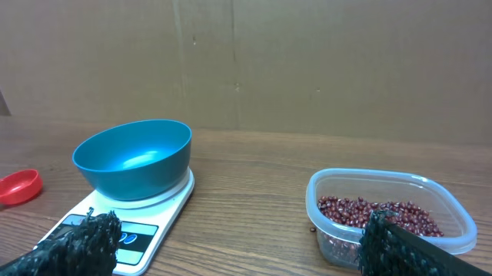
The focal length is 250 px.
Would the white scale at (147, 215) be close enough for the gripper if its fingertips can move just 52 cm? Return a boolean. True
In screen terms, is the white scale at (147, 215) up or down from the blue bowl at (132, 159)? Down
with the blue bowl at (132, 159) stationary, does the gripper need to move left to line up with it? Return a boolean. True
